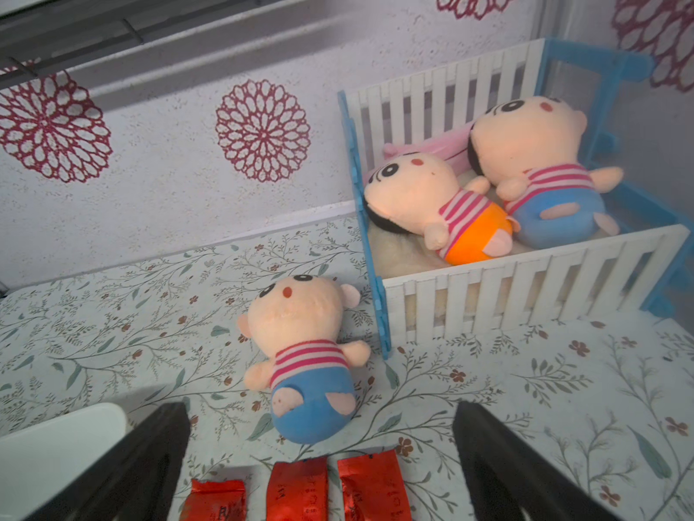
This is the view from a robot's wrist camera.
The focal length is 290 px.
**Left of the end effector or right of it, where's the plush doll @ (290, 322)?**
left

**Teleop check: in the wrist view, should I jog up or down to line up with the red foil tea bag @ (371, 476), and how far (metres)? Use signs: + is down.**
+0.188

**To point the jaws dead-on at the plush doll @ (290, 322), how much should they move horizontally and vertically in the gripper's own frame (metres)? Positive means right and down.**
-0.034, +0.107

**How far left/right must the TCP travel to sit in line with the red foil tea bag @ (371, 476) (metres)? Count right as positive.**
+0.044

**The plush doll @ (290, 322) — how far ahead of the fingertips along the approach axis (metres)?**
0.182

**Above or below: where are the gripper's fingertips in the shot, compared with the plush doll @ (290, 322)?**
below

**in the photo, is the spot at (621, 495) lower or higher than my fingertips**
lower

